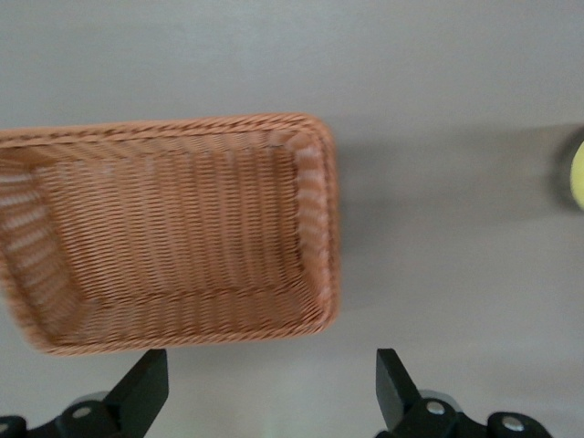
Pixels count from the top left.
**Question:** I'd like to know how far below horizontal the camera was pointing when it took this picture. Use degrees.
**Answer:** 70 deg

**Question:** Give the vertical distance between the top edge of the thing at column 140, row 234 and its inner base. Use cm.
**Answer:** 5.6 cm

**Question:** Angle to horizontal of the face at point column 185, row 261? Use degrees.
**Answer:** 1 deg

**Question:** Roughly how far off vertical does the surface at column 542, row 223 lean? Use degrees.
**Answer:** 90 deg

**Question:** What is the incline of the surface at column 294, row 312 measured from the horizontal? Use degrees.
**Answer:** 66 deg

